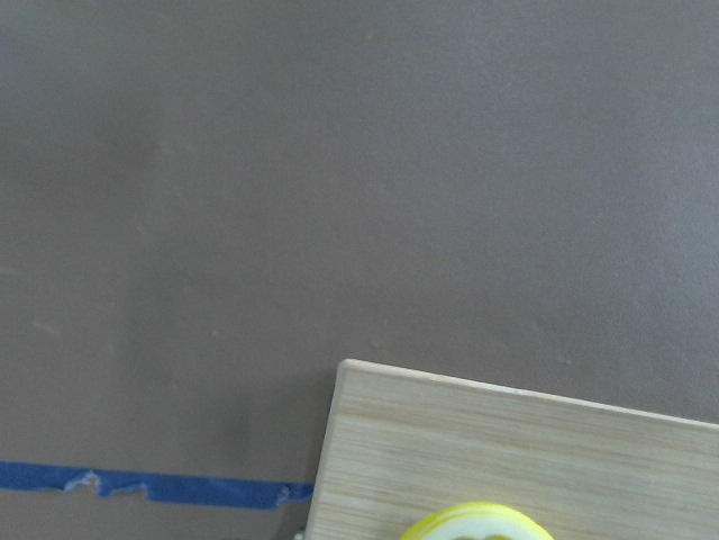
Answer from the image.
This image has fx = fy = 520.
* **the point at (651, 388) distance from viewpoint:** 20 cm
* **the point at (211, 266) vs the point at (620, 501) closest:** the point at (620, 501)
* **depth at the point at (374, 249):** 22 cm
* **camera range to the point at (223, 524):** 20 cm
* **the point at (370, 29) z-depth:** 25 cm
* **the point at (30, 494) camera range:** 20 cm
